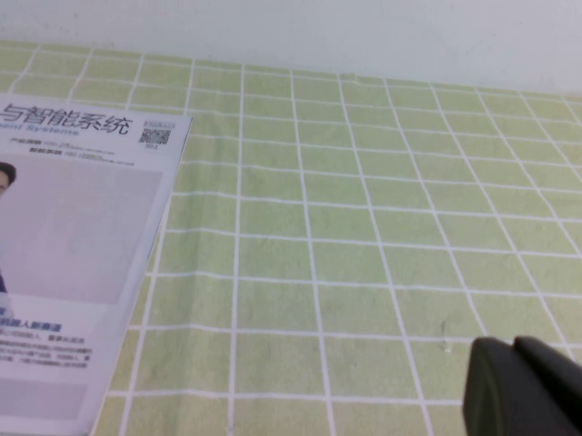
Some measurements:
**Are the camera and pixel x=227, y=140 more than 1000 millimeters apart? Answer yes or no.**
No

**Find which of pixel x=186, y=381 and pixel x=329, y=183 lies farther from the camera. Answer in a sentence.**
Pixel x=329, y=183, it's more distant.

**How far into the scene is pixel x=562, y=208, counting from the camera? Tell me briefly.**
449 millimeters, roughly.

